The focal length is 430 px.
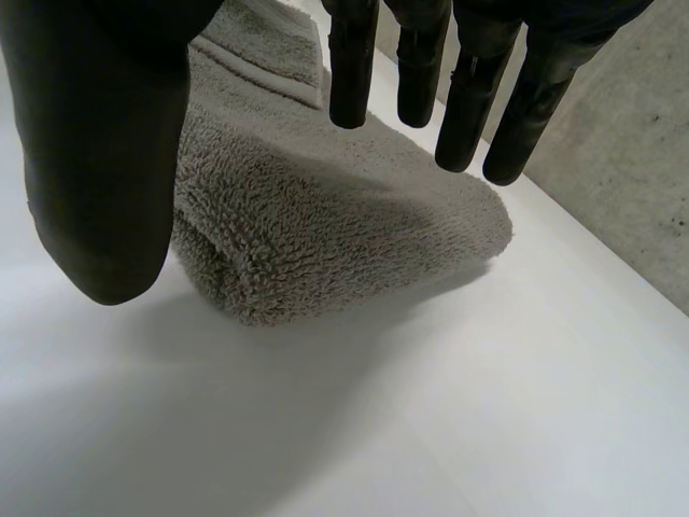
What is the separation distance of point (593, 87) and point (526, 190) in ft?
0.543

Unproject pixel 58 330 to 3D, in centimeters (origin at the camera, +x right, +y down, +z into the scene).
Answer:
(-10.3, 2.7, 15.4)

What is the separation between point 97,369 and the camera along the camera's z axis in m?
0.146

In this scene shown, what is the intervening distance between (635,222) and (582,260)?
16.9 centimetres

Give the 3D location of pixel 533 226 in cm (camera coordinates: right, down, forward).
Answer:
(21.1, -3.1, 46.3)

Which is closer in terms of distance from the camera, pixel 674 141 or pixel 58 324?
pixel 58 324

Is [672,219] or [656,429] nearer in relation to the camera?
[656,429]

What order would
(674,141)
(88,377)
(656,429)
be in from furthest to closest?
(674,141) > (656,429) > (88,377)

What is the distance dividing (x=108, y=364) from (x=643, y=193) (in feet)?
2.073

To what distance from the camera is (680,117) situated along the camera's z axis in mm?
514

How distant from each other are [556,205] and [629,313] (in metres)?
0.238

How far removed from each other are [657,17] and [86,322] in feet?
2.239

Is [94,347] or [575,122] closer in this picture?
[94,347]

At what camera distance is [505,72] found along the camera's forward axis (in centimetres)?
64.1

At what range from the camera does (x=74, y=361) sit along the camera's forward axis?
0.479 feet

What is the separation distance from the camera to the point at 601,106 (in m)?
0.567

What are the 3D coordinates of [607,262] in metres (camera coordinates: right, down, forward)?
(0.324, 0.009, 0.511)

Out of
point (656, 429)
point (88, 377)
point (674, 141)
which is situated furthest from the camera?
point (674, 141)

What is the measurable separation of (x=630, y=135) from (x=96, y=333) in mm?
639

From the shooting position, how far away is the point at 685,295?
530 millimetres

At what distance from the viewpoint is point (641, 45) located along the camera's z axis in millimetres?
532

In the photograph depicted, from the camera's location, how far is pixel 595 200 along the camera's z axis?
584 millimetres

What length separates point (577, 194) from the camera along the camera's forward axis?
59.8cm
